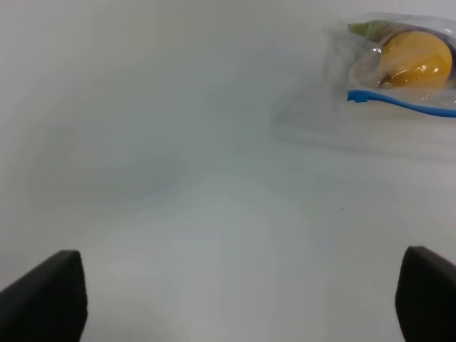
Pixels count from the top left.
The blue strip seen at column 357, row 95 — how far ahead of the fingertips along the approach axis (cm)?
~37.5 centimetres
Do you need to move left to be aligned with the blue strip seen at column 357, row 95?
no
